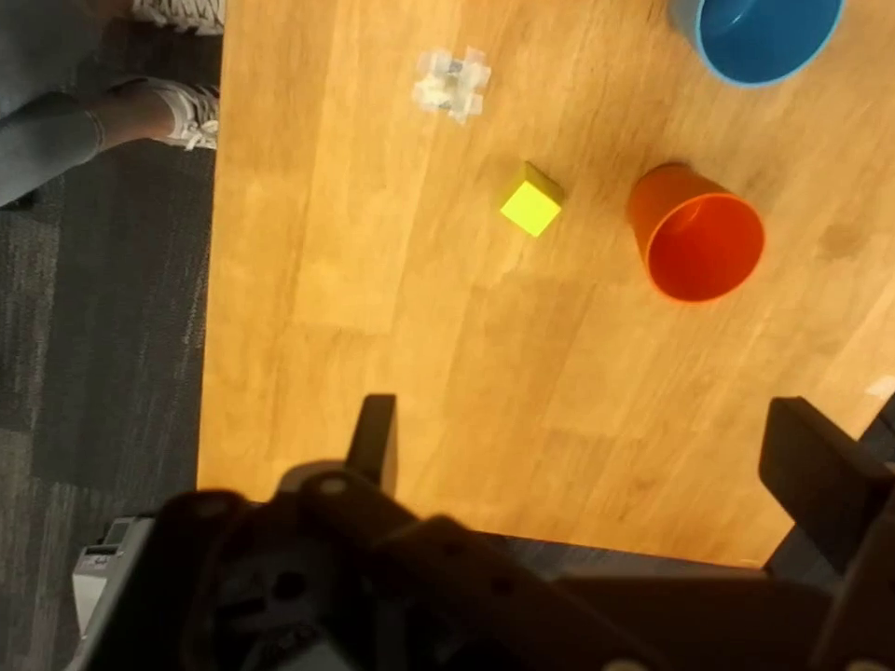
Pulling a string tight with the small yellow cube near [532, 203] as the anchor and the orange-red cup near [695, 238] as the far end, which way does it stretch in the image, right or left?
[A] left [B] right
B
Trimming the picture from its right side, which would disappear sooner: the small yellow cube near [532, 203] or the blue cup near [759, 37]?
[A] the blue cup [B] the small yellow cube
A
